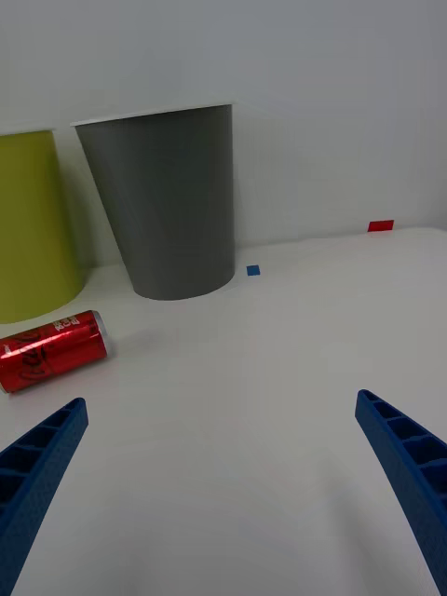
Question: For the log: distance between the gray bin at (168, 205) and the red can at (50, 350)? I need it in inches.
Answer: roughly 8.1 inches

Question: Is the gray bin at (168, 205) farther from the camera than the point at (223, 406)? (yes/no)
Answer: yes

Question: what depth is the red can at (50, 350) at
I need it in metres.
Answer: roughly 0.347 metres

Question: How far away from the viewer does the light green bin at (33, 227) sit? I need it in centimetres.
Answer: roughly 45.5 centimetres

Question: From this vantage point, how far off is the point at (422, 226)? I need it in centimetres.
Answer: roughly 65.4 centimetres

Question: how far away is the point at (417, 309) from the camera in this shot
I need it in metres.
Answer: roughly 0.406 metres

